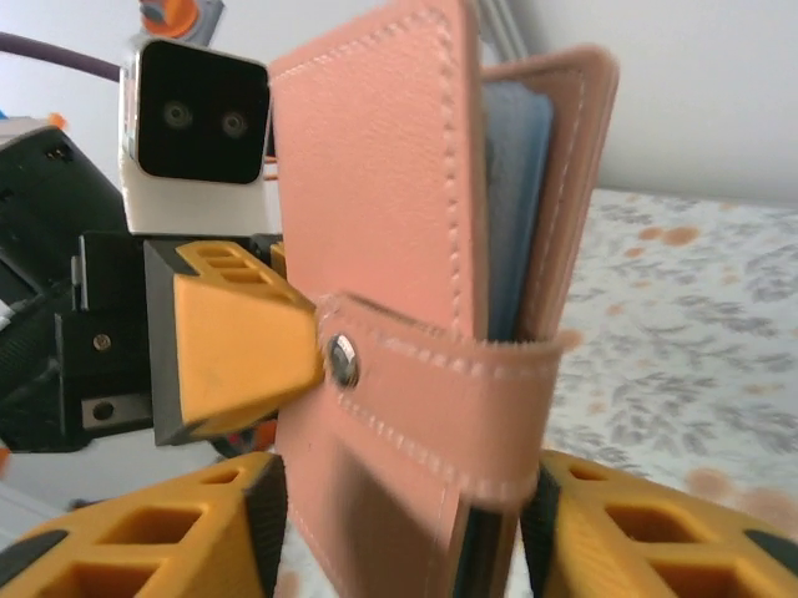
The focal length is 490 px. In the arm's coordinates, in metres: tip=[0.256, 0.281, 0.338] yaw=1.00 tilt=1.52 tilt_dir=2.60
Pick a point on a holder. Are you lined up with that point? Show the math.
Holder: pixel (374, 198)
Going straight down, the gripper lands at: (403, 476)
Error right in the picture ≈ 0.020 m (measured parallel to the ground, though from here the point appears left of the landing spot)
Error up in the picture ≈ 0.014 m
Picture right, in the arm's axes = (cos(yaw), sin(yaw)) = (cos(1.00), sin(1.00)) = (0.540, 0.841)
Picture up, in the arm's axes = (-sin(yaw), cos(yaw)) = (-0.841, 0.540)
Move = error right × picture right + error up × picture up = 0.020 × (0.540, 0.841) + 0.014 × (-0.841, 0.540) = (-0.001, 0.024) m
New position = tip + move = (0.256, 0.281) + (-0.001, 0.024) = (0.255, 0.305) m
Distance to move = √((-0.001)² + 0.024²) = 0.024 m
Lined up (within 0.02 m)? 0.024 ≥ 0.02, so no
